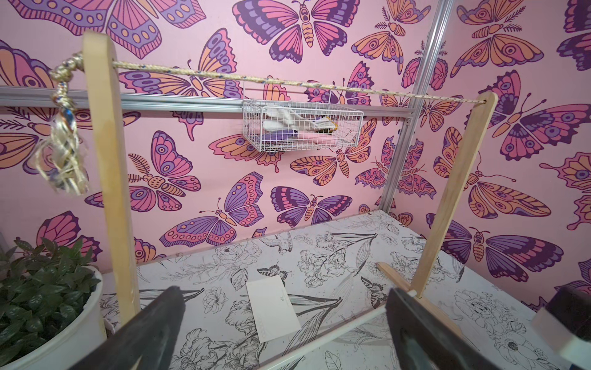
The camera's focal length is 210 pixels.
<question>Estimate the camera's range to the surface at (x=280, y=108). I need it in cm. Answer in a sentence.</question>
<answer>Looking through the camera, the surface at (x=280, y=108) is about 48.5cm away.</answer>
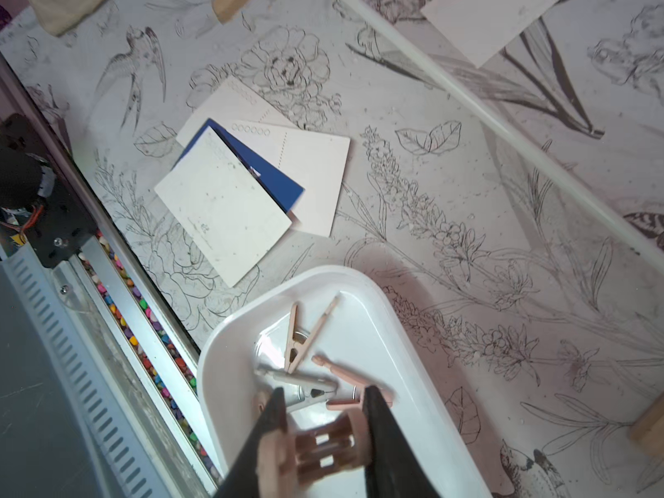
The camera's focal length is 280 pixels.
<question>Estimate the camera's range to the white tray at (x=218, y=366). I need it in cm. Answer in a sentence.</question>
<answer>Looking through the camera, the white tray at (x=218, y=366) is about 23.1cm away.</answer>
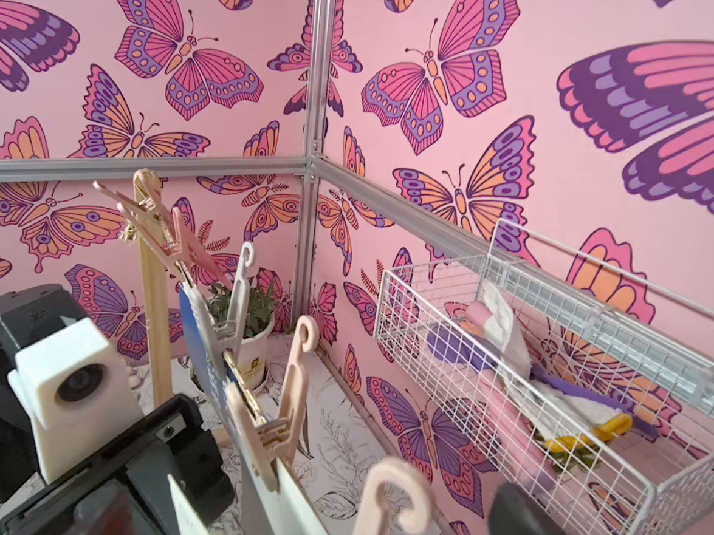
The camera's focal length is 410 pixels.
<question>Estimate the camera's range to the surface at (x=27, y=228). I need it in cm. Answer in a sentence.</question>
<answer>Looking through the camera, the surface at (x=27, y=228) is about 68.1cm away.</answer>
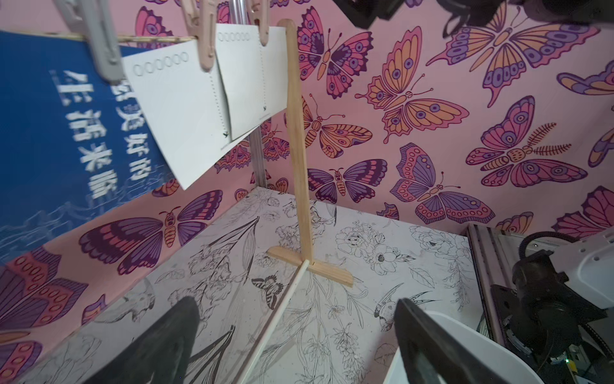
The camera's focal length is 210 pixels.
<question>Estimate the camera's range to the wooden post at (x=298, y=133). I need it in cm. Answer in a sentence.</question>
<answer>Looking through the camera, the wooden post at (x=298, y=133) is about 36.2cm away.</answer>
